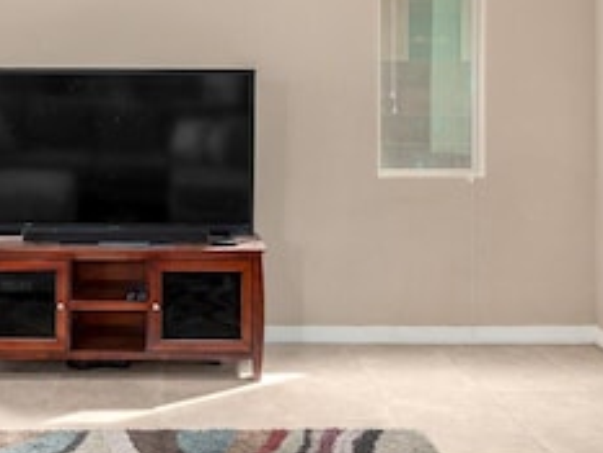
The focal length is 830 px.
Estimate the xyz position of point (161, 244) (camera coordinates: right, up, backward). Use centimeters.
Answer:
(-66, -8, -389)

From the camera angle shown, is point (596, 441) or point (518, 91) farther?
point (518, 91)

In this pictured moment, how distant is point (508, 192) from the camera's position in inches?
184

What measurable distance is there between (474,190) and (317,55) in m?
1.10

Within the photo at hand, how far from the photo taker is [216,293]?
3.95m

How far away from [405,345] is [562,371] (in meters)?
0.75

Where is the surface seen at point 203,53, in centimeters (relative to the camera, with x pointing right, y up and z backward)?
(-52, 92, -428)

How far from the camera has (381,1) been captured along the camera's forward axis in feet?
14.6

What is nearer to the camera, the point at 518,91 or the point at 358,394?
the point at 358,394

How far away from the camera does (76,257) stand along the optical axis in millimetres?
3814

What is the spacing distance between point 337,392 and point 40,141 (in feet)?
5.87

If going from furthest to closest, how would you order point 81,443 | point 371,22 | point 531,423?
point 371,22 → point 531,423 → point 81,443

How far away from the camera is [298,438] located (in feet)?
10.9

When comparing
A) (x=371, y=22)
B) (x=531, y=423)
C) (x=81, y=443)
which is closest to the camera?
(x=81, y=443)

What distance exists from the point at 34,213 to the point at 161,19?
4.01ft

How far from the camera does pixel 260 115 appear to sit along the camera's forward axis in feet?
14.3

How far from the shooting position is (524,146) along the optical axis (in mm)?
4654

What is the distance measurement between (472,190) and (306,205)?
2.90 ft

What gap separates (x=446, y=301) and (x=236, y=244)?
1.31m

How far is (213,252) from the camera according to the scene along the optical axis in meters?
3.88

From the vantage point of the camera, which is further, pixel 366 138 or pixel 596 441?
pixel 366 138

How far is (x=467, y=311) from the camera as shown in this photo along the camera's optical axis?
471cm

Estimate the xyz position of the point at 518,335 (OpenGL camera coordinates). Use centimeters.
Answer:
(111, -55, -477)
